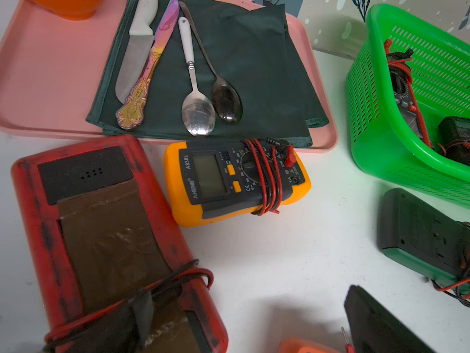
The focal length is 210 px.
### Tell me how far the end effector's fingertips are from the pink tray @ (39,95). Give it in inches. Roughly is fine.
10 in.

### Tell me how far the end effector's fingertips are from the yellow multimeter @ (235,180). Give it in inches. Roughly is fine.
4 in.

### Tell me how far the end effector's fingertips are from the red multimeter @ (109,234). Give it in inches. Roughly is fine.
4 in.

